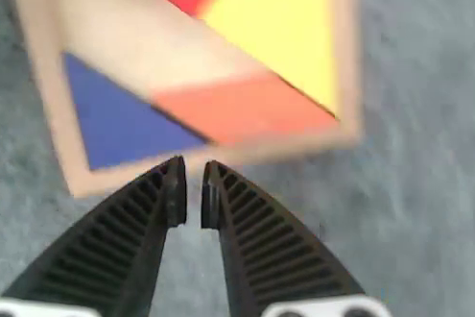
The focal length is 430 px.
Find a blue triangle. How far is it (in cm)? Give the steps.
Position in the image: (123, 130)
Edges: (90, 167), (136, 96)
Apparent span = √((136 - 90)² + (167 - 96)²) = 85 px
Physical span ≈ 3.4 cm
Distance = focal length × physical span / apparent span = 430 × 3.4 / 85 = 17.2 cm
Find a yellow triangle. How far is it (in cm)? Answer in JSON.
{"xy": [271, 3], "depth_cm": 16.4}
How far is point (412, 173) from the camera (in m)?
0.201
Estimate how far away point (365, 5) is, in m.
0.178
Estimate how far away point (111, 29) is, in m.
0.163
